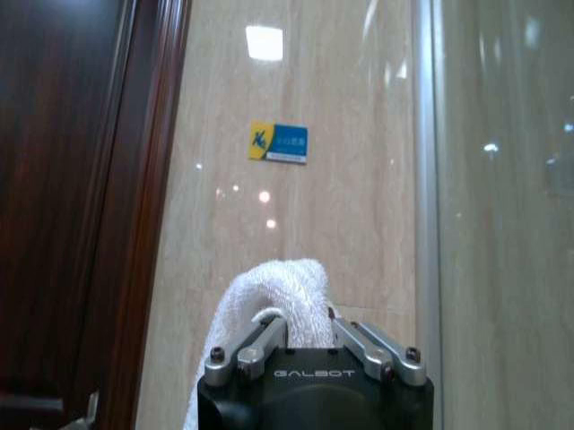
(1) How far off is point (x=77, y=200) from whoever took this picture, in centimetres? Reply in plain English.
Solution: The camera is 66.5 centimeters from point (x=77, y=200).
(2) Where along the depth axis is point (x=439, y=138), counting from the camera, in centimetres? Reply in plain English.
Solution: The camera is 59.5 centimeters from point (x=439, y=138).
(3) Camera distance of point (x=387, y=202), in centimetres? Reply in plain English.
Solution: 59.8 centimeters.
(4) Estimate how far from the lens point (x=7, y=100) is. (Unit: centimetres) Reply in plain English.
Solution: Somewhere near 69.8 centimeters.
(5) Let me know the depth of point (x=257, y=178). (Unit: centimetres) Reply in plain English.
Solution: Roughly 59.4 centimeters.
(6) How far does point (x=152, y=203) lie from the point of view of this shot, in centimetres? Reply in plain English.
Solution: Point (x=152, y=203) sits about 55.9 centimeters away.
